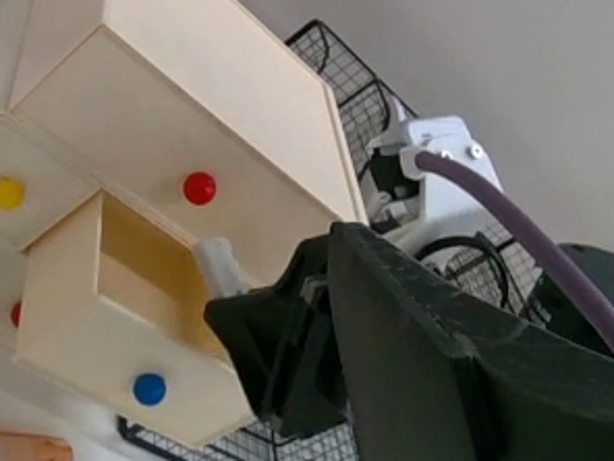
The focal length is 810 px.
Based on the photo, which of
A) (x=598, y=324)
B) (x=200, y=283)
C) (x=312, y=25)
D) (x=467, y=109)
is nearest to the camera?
(x=598, y=324)

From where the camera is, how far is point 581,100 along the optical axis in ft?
3.08

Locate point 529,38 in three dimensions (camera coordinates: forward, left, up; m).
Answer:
(0.869, -0.228, 0.200)

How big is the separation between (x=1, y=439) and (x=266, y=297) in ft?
0.72

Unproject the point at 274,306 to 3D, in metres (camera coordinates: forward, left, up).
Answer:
(0.387, 0.016, -0.035)

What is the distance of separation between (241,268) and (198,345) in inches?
3.05

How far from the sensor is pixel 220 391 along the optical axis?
0.48m

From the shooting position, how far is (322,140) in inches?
21.90

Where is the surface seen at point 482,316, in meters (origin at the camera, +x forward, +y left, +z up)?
(0.102, -0.020, -0.010)

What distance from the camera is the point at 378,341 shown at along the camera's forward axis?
0.377 ft

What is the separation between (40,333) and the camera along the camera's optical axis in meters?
0.43

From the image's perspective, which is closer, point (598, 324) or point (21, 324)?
point (598, 324)

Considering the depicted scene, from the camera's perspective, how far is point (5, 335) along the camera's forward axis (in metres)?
0.54

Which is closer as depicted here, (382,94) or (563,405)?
(563,405)

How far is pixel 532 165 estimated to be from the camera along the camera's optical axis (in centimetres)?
99.6

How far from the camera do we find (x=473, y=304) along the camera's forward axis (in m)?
0.11

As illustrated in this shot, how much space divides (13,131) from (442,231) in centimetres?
23.5

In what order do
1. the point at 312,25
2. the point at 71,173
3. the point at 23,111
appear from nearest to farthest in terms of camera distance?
the point at 23,111 → the point at 71,173 → the point at 312,25

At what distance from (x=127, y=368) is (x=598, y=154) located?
2.338 ft

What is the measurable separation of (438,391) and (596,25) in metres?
0.86

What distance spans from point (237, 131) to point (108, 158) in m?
0.07

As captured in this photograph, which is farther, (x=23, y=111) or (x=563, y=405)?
(x=23, y=111)

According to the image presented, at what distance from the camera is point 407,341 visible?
101 millimetres
